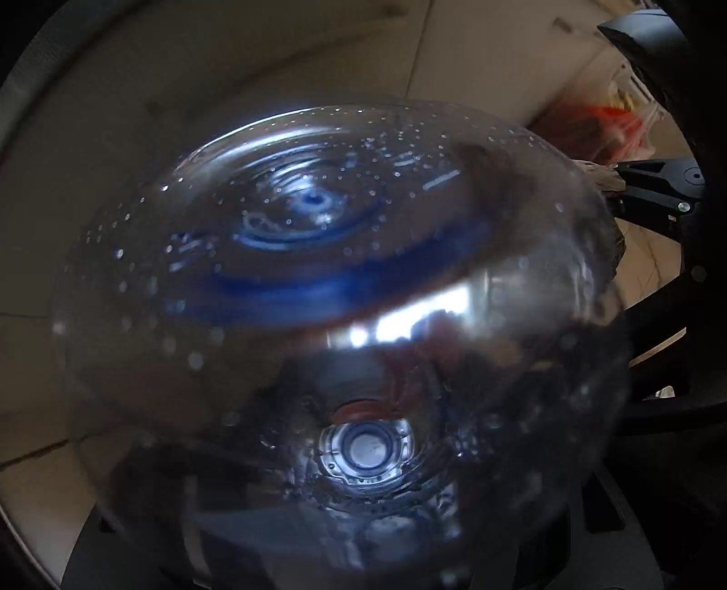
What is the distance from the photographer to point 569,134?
0.324 metres

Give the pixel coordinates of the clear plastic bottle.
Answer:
(345, 290)
